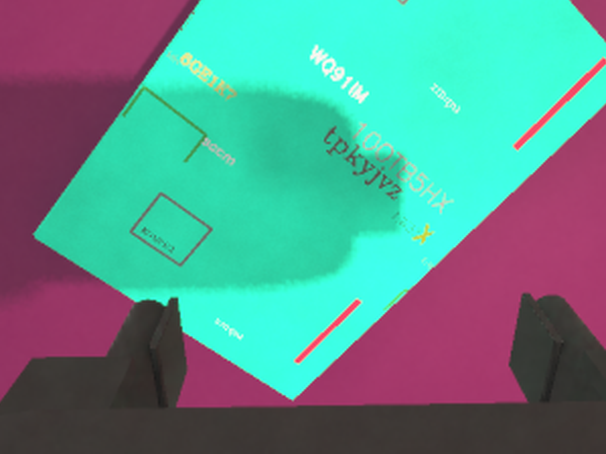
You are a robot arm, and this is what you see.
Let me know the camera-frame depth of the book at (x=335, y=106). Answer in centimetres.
about 20.3 centimetres

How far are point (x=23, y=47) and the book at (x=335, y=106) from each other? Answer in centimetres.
about 12.0 centimetres

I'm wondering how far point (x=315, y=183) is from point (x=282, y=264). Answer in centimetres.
about 4.0 centimetres

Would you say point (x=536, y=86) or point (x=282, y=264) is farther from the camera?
point (x=282, y=264)

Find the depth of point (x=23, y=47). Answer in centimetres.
about 20.5 centimetres

